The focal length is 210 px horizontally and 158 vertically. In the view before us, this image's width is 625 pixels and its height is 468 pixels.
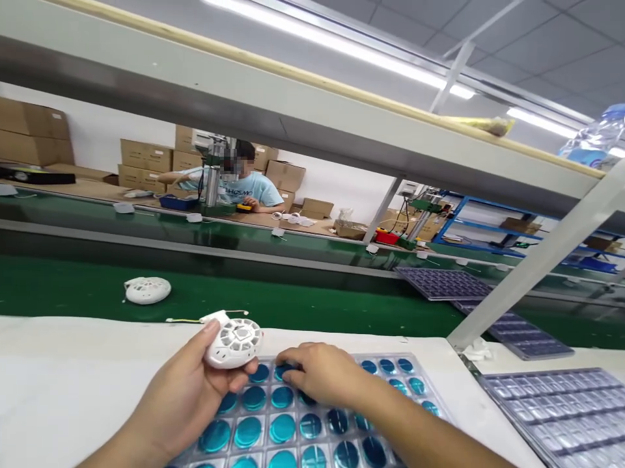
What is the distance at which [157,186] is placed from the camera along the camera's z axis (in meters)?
2.65

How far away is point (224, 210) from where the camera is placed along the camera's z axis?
103.6 cm

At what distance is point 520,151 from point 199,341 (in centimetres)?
48.3

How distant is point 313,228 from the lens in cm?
115.6

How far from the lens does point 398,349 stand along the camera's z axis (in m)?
0.40

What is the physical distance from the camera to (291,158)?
282.8cm

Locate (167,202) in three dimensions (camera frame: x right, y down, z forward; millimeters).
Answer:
(-675, -198, 1013)

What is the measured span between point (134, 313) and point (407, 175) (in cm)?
103.7

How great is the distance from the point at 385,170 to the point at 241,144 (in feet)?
2.20

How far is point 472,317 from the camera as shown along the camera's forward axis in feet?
1.33

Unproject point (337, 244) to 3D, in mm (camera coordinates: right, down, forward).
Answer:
(142, 78, 1139)

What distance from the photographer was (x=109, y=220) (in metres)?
0.87

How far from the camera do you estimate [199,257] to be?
110.4 cm

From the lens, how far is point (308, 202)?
9.697 feet

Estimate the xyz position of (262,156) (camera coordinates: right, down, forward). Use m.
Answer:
(-0.518, -1.092, 2.220)

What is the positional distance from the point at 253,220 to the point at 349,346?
850mm
